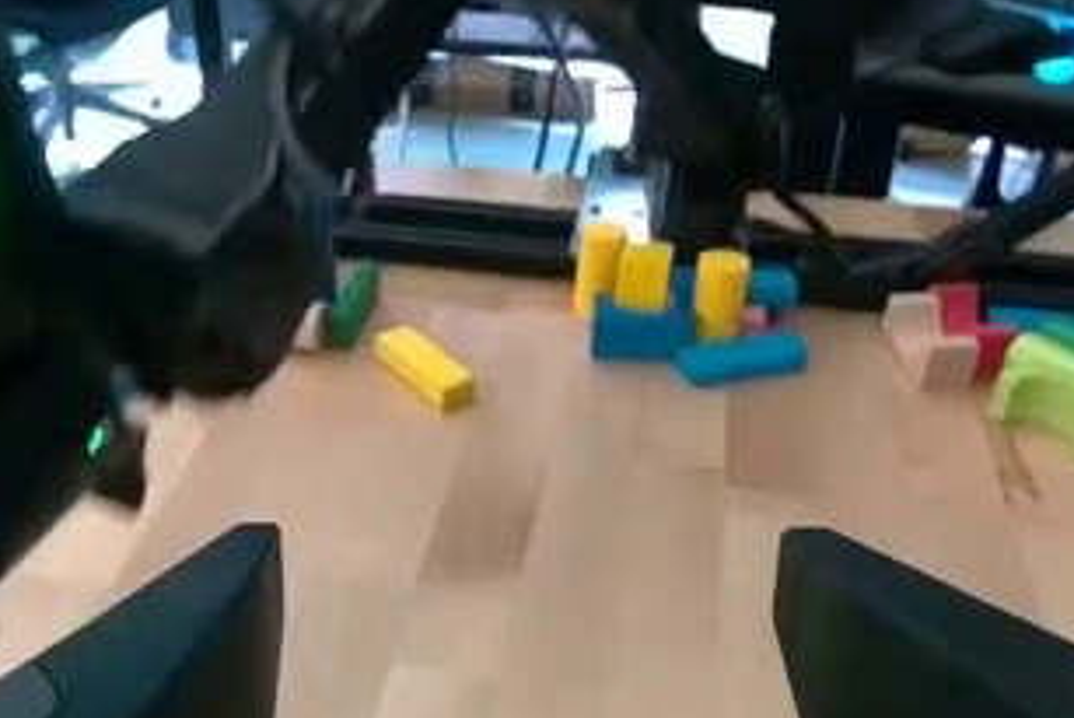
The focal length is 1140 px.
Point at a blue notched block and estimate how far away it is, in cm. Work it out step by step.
Pixel: (764, 355)
Edges: (681, 369), (805, 349)
Span in pixels = √((805 - 681)² + (369 - 349)²) = 126 px
Actual span ≈ 7.6 cm
Depth = focal length × actual span / span in pixels = 1140 × 7.6 / 126 = 68.8 cm
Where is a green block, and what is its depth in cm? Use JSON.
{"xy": [369, 292], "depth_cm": 73.2}
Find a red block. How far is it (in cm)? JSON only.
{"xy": [960, 292], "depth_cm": 69.0}
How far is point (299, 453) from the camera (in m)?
0.614
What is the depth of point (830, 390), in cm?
65.7
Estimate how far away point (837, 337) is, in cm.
70.4
